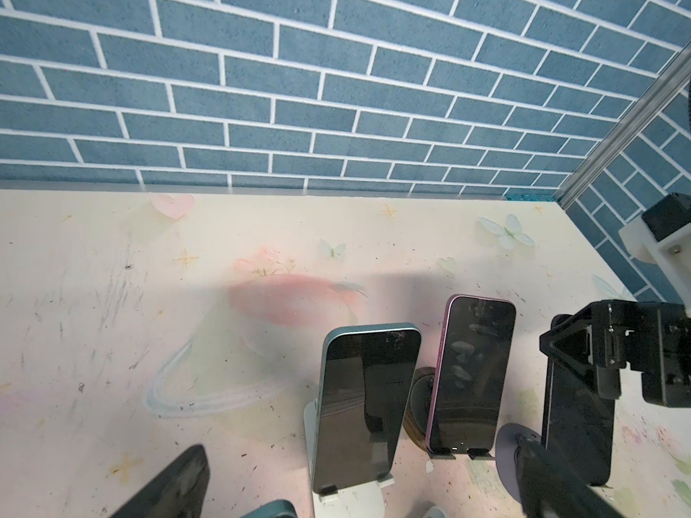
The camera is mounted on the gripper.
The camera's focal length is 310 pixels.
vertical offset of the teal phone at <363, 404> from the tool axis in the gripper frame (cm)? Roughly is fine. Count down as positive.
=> 10
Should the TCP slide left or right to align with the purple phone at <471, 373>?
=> right
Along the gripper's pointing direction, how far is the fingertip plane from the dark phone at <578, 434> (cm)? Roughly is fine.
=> 13
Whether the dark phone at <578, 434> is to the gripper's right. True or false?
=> true
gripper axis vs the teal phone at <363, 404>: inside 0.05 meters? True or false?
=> false
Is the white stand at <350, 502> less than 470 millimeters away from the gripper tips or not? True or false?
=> true
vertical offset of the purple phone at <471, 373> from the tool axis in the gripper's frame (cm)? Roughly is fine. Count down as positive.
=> 13
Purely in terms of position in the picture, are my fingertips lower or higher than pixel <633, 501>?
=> higher
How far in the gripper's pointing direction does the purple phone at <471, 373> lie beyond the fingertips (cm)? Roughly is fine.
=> 16
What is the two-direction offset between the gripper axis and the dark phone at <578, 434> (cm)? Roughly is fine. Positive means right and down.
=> (20, 17)
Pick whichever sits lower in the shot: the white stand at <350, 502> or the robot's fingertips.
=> the white stand at <350, 502>
